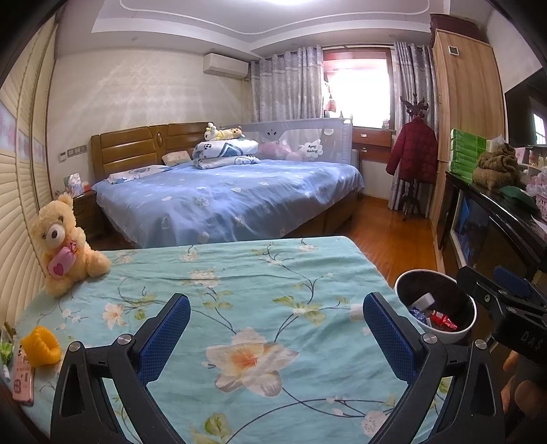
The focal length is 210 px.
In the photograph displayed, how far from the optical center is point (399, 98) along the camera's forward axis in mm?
1776

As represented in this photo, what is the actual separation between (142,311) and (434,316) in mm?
579

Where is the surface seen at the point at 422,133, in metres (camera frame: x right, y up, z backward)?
(1.464, 1.017, -1.598)

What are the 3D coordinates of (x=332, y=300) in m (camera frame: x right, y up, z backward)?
(0.090, -0.108, -0.328)

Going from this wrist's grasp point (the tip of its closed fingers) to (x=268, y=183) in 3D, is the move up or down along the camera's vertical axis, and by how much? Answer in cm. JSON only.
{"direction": "up", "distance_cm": 24.8}

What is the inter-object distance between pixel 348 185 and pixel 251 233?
1101mm

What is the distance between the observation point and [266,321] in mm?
294

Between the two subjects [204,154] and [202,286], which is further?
[204,154]

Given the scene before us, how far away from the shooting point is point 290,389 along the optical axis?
0.631 feet

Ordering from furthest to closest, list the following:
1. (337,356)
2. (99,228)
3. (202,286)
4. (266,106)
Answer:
(266,106) > (99,228) > (202,286) > (337,356)

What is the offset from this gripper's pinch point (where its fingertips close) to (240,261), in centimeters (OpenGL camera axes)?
(-7.6, -2.2, -31.0)

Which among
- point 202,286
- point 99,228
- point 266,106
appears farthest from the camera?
point 266,106

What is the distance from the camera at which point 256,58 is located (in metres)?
2.455

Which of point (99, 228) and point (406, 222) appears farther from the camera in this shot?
point (406, 222)

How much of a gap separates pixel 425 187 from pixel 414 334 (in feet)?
8.565

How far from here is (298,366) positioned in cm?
22.1

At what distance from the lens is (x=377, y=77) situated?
203.3cm

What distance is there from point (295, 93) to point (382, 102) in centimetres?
119.4

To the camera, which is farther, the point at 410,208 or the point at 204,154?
the point at 410,208

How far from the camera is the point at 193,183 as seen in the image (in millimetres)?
1028

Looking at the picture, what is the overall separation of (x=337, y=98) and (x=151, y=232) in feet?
10.001

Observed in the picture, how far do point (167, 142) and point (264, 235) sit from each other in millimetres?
2138

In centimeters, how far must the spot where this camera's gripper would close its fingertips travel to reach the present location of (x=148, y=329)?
8.0

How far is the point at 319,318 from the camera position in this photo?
29.4 cm

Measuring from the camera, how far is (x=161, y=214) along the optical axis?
0.587m

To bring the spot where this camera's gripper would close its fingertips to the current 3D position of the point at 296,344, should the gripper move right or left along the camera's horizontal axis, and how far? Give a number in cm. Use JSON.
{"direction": "right", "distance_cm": 2.6}

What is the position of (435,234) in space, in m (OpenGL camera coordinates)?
(1.380, 0.000, -1.490)
